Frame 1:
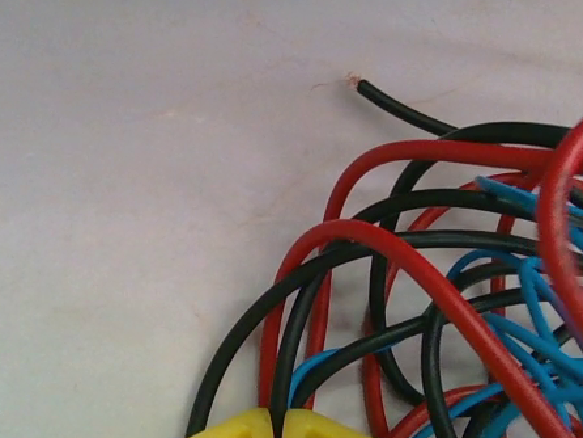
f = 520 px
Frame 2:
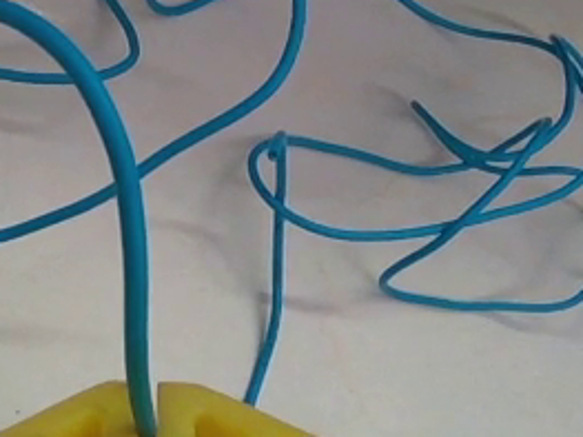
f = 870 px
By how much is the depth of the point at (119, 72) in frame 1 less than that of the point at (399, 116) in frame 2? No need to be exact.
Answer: 0.10 meters
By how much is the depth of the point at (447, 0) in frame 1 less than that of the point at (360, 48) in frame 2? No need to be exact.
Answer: 0.06 meters
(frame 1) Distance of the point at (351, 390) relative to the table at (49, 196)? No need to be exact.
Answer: 0.07 meters
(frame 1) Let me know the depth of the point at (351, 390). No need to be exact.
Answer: 0.10 meters
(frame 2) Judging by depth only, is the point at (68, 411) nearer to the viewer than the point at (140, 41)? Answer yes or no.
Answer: yes
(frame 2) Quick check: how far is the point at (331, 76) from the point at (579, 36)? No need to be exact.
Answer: 0.10 meters
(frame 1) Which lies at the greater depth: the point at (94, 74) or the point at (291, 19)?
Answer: the point at (291, 19)
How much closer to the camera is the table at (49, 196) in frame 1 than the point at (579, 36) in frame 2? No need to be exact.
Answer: 0.17 meters
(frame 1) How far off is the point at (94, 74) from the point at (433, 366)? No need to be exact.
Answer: 0.09 meters
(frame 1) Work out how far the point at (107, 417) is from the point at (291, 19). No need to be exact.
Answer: 0.09 meters
